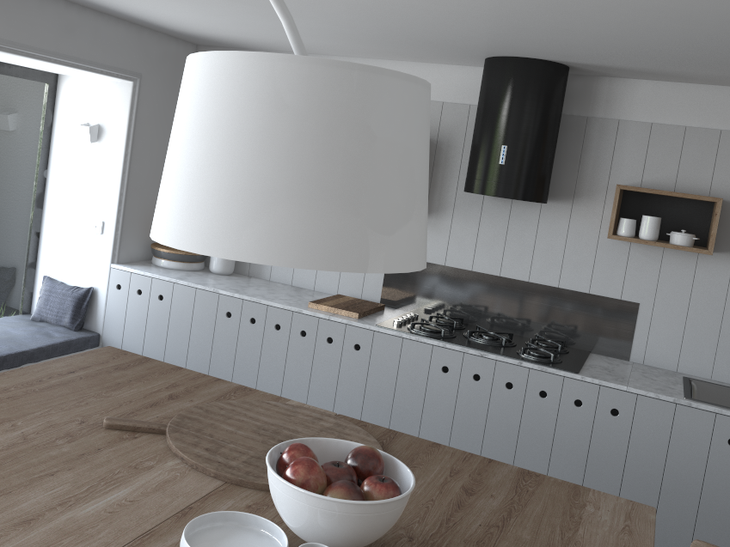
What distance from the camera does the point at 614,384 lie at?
3.44 meters

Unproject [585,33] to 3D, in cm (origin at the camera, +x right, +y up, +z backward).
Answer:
(83, 91, -289)

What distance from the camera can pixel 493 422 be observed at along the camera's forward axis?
365 cm

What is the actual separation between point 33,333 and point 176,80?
1.75 m

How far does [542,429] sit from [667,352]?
82cm

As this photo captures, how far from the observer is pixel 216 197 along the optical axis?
104 centimetres

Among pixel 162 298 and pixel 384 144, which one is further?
pixel 162 298

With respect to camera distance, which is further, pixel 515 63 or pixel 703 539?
pixel 515 63

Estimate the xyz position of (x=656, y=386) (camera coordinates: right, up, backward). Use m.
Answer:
(1.29, -0.50, -3.51)

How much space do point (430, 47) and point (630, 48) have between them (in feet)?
3.22

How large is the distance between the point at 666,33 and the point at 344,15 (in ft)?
4.08

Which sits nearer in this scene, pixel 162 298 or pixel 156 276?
pixel 156 276

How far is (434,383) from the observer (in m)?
3.74

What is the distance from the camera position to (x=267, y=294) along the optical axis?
13.9 ft

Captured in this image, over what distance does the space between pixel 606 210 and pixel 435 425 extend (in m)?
1.38

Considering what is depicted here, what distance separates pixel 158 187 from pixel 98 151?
0.45 meters

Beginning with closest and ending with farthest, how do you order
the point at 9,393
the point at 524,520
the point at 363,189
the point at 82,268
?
1. the point at 363,189
2. the point at 524,520
3. the point at 9,393
4. the point at 82,268

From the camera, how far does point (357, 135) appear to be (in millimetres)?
1041

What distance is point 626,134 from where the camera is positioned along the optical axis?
3863 millimetres

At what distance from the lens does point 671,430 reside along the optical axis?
3372mm

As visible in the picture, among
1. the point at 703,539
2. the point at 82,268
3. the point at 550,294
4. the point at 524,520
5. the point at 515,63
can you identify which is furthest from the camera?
the point at 82,268

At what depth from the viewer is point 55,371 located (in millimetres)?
2410

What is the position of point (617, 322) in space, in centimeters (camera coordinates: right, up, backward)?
(127, -24, -395)
